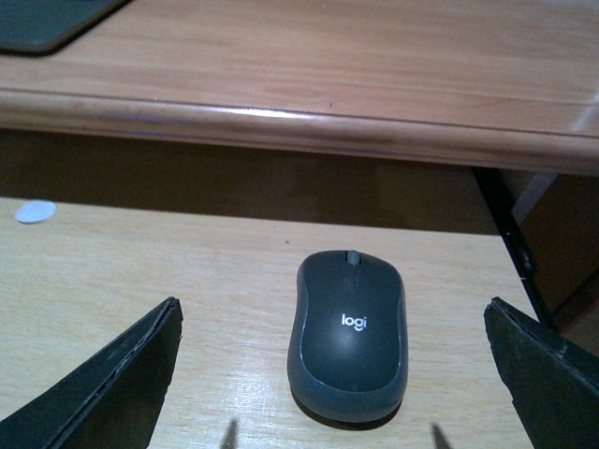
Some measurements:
The estimated length of the mouse @ <348, 338> is 9 cm.
The pale wooden pull-out shelf @ <139, 271> and the mouse @ <348, 338> sit about 13 cm from each other.
Along the camera's viewing axis, the pale wooden pull-out shelf @ <139, 271> is 23 cm out.
The width of the mouse @ <348, 338> is 5 cm.
The picture puts the small white disc @ <36, 213> at a depth of 25 cm.
